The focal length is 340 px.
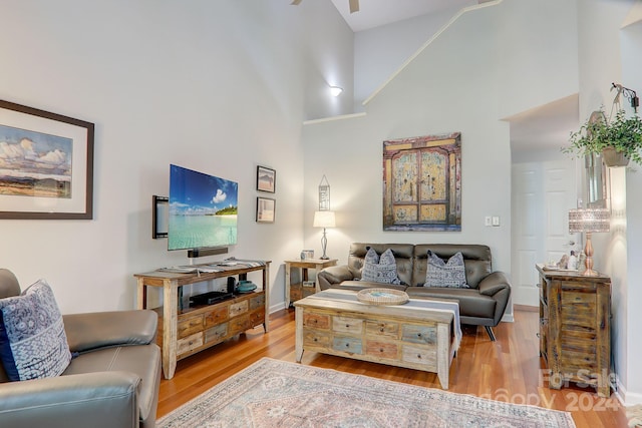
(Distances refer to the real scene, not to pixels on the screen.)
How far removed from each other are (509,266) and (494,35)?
2.77 meters

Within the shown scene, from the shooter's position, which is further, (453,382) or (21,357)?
(453,382)

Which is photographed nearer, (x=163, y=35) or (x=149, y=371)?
(x=149, y=371)

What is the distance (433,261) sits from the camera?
394cm

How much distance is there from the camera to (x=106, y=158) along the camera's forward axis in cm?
252

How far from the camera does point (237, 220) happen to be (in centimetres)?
367

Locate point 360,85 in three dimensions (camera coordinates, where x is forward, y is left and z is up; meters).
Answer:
(6.54, -0.75, 2.44)

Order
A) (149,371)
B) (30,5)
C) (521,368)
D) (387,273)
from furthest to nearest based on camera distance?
(387,273) > (521,368) > (30,5) > (149,371)

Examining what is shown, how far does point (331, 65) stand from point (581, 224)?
4.57 m

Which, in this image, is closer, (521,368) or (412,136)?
(521,368)

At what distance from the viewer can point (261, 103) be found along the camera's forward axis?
13.8 ft

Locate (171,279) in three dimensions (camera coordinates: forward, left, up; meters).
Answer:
(2.44, 1.06, -0.46)

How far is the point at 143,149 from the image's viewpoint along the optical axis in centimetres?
279

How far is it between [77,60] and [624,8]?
11.6 ft

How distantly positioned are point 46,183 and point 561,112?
4693mm

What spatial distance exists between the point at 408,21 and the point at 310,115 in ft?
8.80

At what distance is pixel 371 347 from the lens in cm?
259

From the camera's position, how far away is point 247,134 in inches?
157

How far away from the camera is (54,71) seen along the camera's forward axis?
2.21m

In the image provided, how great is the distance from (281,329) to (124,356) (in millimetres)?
2100

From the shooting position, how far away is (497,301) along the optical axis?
3250mm

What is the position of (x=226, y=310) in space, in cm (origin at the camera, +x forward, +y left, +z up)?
(300, 83, -84)

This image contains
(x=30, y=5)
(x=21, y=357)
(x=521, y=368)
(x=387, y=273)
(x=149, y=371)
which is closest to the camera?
(x=21, y=357)
